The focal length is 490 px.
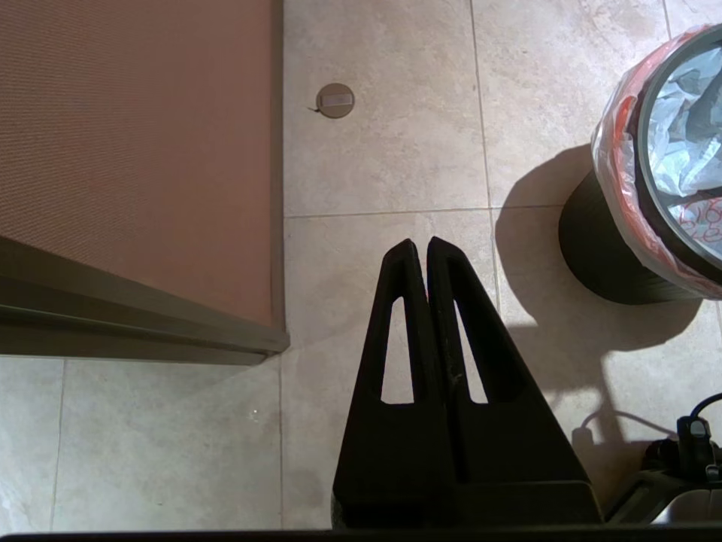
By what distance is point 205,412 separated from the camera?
26.47 inches

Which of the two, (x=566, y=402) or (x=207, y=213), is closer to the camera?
(x=207, y=213)

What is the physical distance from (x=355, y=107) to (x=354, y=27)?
0.430 ft

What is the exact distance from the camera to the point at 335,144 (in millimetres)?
748

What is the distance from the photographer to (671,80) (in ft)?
1.480

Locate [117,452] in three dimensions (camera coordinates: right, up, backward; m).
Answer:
(-0.331, -0.247, -0.669)

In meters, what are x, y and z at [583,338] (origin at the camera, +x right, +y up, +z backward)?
(0.310, -0.094, -0.669)

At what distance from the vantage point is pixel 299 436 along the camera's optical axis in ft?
2.170

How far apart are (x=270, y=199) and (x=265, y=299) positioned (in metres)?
0.142

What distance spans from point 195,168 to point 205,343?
15.7cm

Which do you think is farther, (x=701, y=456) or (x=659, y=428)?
(x=659, y=428)

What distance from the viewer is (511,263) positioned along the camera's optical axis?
69.8cm

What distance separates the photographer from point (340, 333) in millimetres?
691

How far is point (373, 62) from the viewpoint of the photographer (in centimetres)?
76.0

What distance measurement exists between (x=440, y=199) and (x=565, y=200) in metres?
0.184

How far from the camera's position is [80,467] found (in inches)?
26.33

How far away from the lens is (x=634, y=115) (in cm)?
43.4

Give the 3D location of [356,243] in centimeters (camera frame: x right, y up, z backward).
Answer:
(-0.8, 4.0, -71.8)

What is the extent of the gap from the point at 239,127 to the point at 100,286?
0.332m

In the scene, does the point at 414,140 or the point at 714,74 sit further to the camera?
the point at 414,140

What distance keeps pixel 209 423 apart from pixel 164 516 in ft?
0.424
